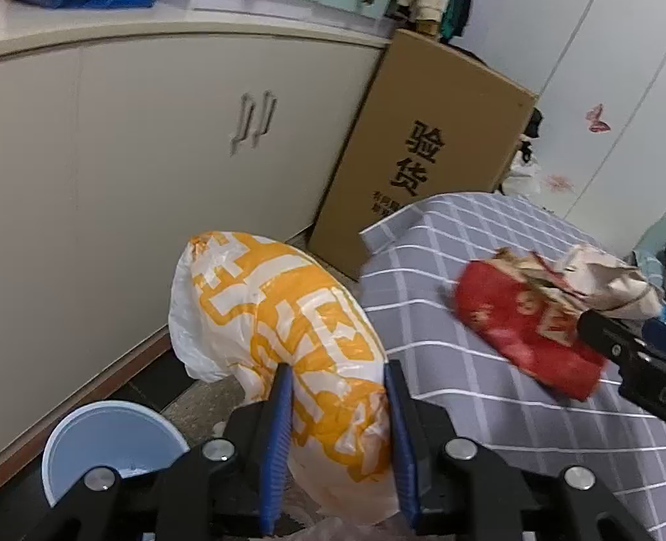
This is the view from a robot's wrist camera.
For my depth test, please say which of point (297, 134) and point (10, 208) is the farther object.
Point (297, 134)

For my depth test, please say which of point (145, 18) and point (174, 116) is the farther object.
Point (174, 116)

For my depth test, please say which of point (489, 494) and point (596, 301) is the farther object.
Point (596, 301)

Would you say point (584, 225) sits under 700 mm away from the camera?
No

Using depth, how far is point (489, 494) from point (596, 301), in millimetres?
About 273 mm

